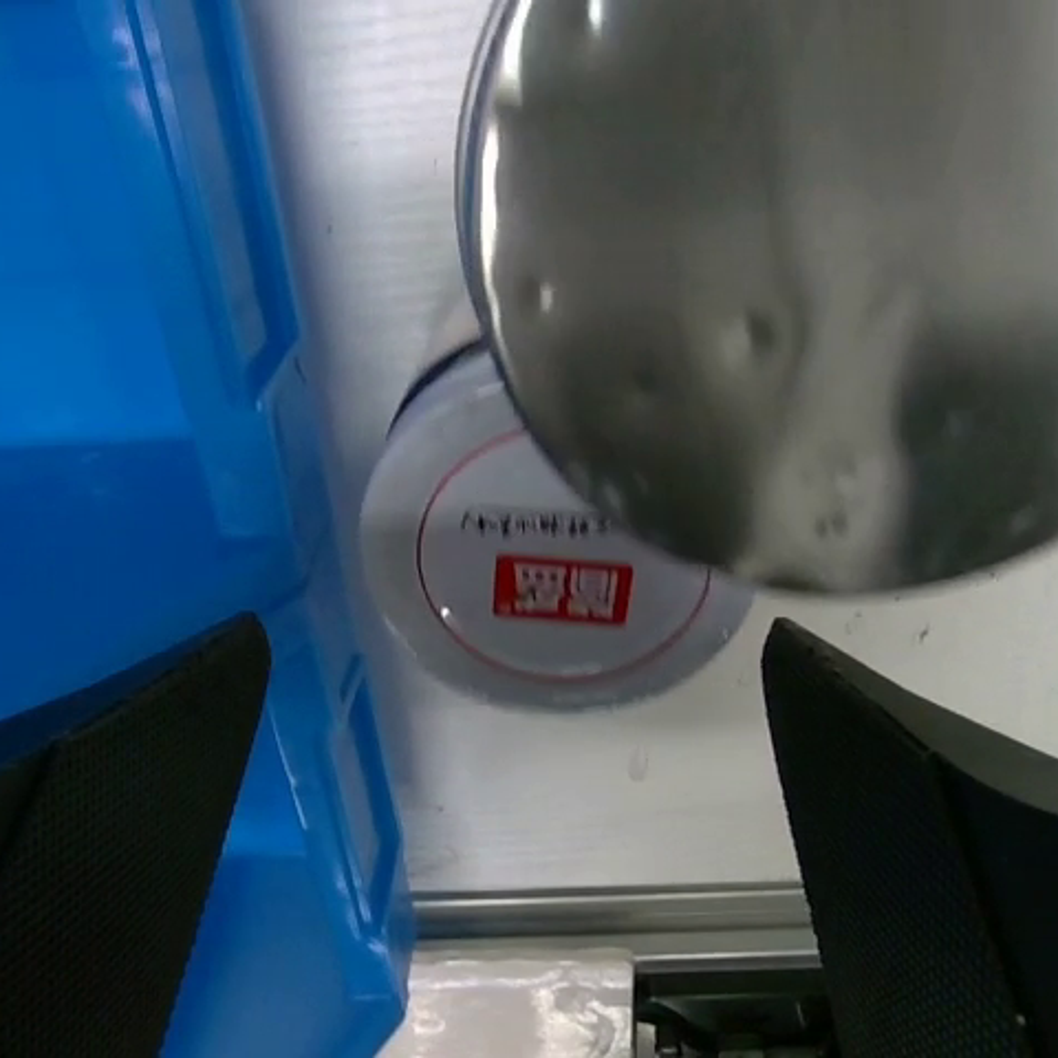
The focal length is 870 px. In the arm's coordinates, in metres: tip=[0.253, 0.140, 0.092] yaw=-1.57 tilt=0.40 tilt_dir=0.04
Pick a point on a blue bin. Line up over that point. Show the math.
Blue bin: pixel (87, 463)
Spot straight below the gripper: (512, 638)
Error right in the image: about -0.112 m
Error up in the image: about 0.001 m
Image right, in the arm's axes = (cos(yaw), sin(yaw)) = (cos(-1.57), sin(-1.57)) = (0.001, -1.000)
Image up, in the arm's axes = (-sin(yaw), cos(yaw)) = (1.000, 0.001)
Move = error right * image right + error up * image up = -0.112 * (0.001, -1.000) + 0.001 * (1.000, 0.001) = (0.001, 0.112) m
Target = tip + move = (0.253, 0.140) + (0.001, 0.112) = (0.254, 0.252) m
Distance to move = sqrt(0.001^2 + 0.112^2) = 0.112 m
Lined up to begin with (within 0.02 m)? 0.112 >= 0.02, so no
